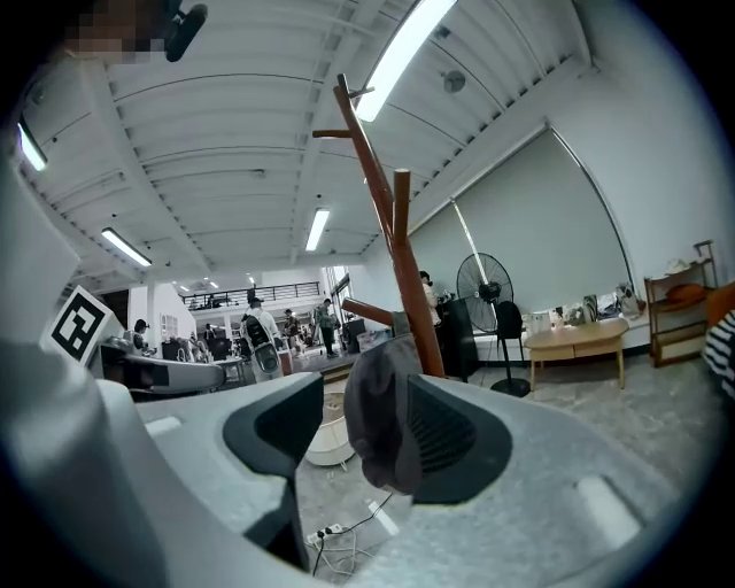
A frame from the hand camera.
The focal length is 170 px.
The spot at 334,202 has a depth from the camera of 2.5 m.
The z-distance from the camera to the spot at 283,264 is 3.8 m.
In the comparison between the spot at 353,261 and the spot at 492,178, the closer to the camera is the spot at 492,178.
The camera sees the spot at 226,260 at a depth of 3.2 m.
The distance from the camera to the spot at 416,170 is 2.1 m.
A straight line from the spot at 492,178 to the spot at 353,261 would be 3.6 m long.
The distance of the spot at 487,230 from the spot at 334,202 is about 2.3 m.
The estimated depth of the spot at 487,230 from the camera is 2.1 m.
